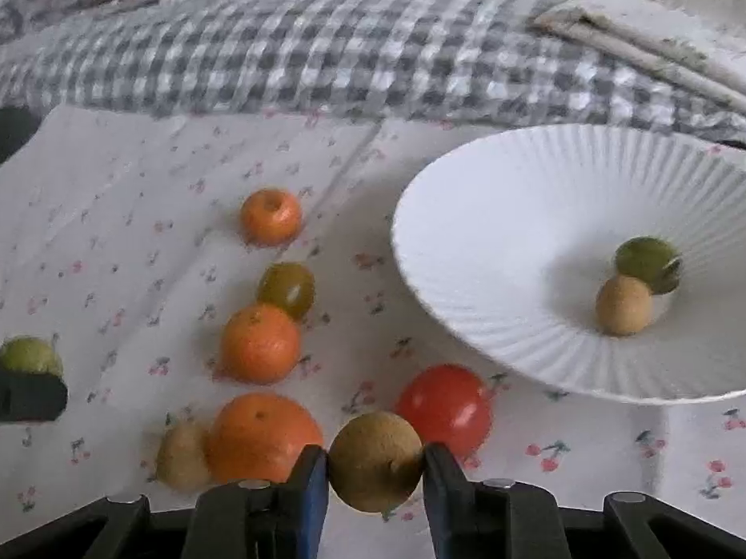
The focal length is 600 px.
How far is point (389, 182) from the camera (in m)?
0.389
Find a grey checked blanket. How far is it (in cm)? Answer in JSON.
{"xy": [350, 33], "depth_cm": 47.6}
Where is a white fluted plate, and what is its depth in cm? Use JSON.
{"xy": [510, 233], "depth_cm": 31.4}
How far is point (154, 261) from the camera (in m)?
0.356
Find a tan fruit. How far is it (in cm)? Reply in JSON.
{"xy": [376, 453], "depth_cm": 12.7}
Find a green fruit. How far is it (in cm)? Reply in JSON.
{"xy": [652, 261], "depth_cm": 26.9}
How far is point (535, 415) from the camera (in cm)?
24.1
